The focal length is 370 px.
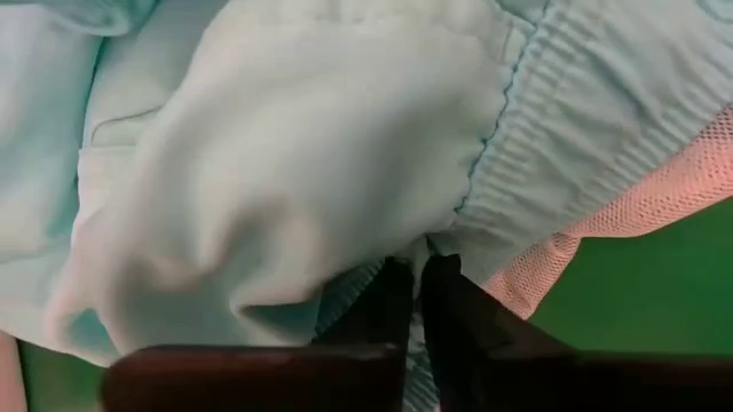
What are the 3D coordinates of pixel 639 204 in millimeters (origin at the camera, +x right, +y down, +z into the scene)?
(70, -1, 95)

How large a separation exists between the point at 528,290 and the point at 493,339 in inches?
2.17

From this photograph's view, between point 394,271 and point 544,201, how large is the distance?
0.148 feet

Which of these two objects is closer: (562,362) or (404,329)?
(562,362)

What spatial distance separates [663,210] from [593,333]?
0.038 meters

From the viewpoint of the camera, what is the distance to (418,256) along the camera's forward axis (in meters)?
0.104

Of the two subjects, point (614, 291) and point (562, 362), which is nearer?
point (562, 362)

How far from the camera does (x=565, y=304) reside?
106mm

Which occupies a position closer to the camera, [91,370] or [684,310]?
[684,310]

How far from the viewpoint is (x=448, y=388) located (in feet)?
0.249

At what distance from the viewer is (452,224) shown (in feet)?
0.335

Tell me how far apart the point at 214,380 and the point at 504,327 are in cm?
4.8

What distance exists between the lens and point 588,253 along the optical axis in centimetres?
10.3

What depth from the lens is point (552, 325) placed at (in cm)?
10.8

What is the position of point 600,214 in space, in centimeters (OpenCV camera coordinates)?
(6.3, 0.1, 10.0)

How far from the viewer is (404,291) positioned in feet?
0.267

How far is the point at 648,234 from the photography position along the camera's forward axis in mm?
96
